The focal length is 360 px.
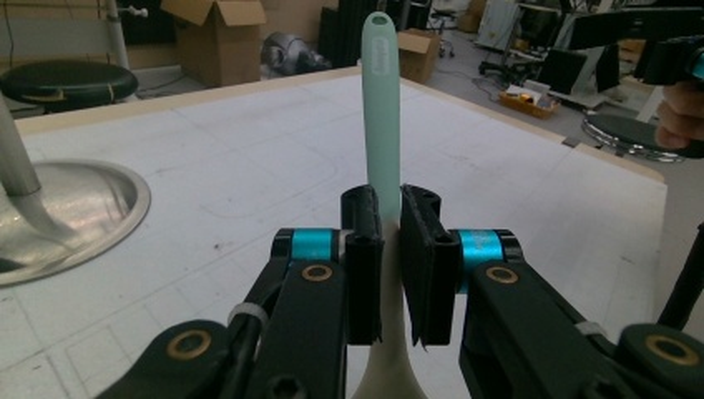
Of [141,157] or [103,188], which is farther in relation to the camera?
[141,157]

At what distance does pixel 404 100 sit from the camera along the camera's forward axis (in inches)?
23.45

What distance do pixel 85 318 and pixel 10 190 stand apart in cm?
11.9

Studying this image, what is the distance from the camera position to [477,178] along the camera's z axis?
0.403m

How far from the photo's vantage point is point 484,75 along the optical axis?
3535mm

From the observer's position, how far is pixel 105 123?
0.388 m

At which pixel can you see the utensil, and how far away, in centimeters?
(381,100), 11.1 centimeters

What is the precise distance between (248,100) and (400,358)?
462 millimetres

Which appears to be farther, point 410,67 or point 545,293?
point 410,67

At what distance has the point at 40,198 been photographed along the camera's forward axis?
257 millimetres

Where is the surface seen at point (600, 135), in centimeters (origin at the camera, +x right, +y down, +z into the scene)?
(82.5, -21.3, 119.0)

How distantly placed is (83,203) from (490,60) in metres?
4.233

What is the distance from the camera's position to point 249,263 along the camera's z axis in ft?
0.826

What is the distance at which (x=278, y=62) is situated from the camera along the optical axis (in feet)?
8.099

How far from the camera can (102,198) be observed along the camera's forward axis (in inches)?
10.83

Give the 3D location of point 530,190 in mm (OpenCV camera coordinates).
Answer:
(198, -10, 399)

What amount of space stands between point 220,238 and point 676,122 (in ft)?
1.157

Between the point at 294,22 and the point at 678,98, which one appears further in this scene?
the point at 294,22
